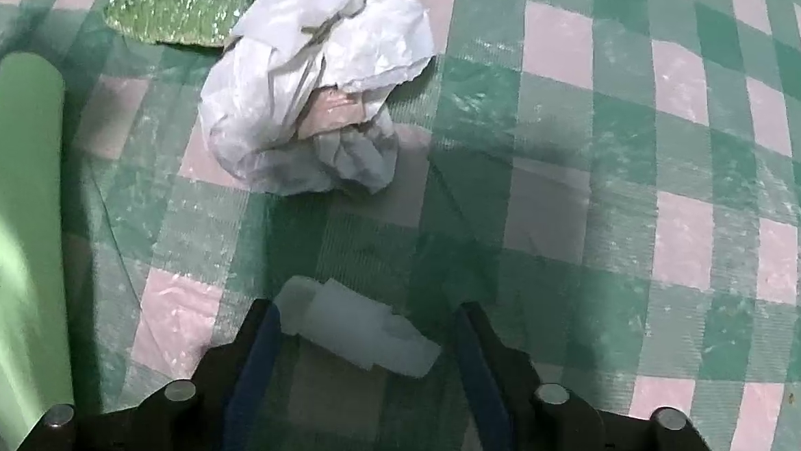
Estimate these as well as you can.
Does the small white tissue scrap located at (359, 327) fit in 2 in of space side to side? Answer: Yes
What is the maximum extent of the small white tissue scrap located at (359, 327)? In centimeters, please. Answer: Roughly 5.4 cm
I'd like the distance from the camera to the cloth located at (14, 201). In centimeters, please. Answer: Roughly 11.2 cm
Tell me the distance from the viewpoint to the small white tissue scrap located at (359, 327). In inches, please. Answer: Roughly 4.9 in
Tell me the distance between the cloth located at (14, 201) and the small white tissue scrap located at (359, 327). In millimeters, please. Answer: Roughly 129 mm
